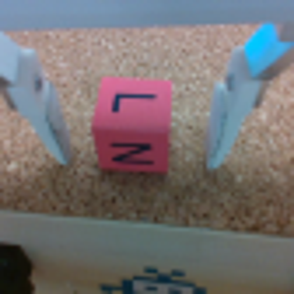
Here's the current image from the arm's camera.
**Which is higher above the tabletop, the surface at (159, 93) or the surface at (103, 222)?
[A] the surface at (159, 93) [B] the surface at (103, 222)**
A

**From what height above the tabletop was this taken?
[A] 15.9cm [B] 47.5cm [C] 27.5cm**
A

